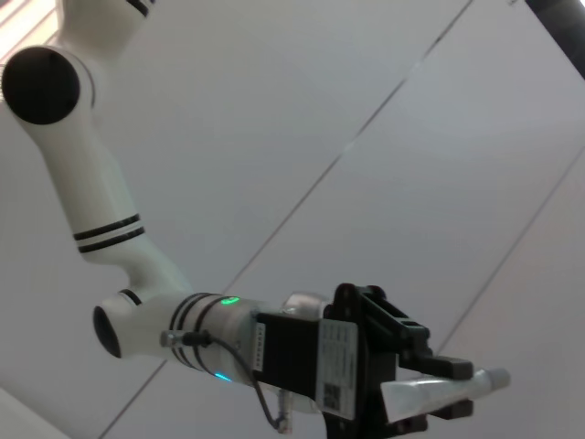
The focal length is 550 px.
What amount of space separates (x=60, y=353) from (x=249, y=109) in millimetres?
440

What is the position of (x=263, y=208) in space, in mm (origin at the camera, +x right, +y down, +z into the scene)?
(-55, -20, 862)

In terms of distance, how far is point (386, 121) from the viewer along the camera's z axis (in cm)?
94.2

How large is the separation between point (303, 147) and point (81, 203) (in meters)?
0.451

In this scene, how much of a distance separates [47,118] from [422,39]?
70.0 centimetres

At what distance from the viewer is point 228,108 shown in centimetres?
83.7

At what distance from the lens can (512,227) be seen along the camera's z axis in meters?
1.050

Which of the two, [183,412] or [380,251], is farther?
[380,251]

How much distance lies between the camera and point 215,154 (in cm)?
82.9

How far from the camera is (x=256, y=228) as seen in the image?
857 millimetres

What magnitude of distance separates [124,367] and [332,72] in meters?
0.552

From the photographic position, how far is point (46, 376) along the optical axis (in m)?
0.750

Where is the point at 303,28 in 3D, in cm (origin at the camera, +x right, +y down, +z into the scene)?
(0.8, -30.4, 88.2)

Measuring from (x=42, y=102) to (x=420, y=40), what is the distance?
69.8 centimetres

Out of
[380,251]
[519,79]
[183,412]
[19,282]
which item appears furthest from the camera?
[519,79]

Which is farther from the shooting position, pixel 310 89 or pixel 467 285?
pixel 467 285

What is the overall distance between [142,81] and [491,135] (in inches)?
24.67

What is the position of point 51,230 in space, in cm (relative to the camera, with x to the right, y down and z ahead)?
(-32.8, 1.2, 74.2)

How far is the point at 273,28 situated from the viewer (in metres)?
0.866

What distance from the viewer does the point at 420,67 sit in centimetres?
96.3

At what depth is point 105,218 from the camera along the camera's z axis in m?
0.505

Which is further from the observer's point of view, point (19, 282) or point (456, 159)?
point (456, 159)

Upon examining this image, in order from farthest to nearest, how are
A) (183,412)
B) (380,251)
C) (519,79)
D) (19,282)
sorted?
(519,79) → (380,251) → (183,412) → (19,282)
